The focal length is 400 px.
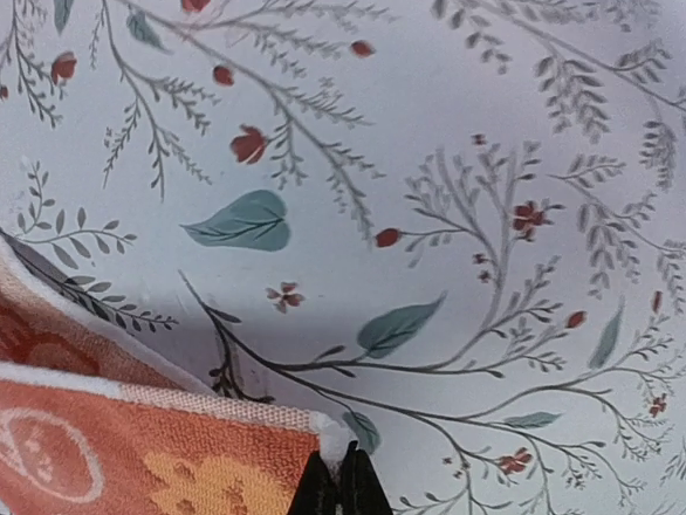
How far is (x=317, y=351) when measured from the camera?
0.13 metres

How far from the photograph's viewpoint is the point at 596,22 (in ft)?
0.39

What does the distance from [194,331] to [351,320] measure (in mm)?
53

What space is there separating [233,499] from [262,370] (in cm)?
4.7

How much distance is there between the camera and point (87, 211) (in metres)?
0.12

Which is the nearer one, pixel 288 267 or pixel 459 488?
pixel 288 267

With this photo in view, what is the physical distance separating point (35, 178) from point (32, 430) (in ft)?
0.33

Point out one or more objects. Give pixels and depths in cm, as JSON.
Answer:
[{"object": "orange towel", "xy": [134, 452], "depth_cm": 11.5}]

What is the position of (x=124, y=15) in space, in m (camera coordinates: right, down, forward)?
(-0.074, -0.083, 0.105)

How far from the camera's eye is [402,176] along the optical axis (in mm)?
123

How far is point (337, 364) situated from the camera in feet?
0.44

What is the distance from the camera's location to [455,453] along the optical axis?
145 millimetres

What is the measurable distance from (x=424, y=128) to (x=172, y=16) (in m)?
0.09

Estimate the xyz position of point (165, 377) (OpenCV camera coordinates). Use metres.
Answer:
(-0.062, 0.042, 0.126)

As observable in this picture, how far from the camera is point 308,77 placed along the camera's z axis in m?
0.12

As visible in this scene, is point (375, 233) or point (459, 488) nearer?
point (375, 233)

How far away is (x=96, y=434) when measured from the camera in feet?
0.38
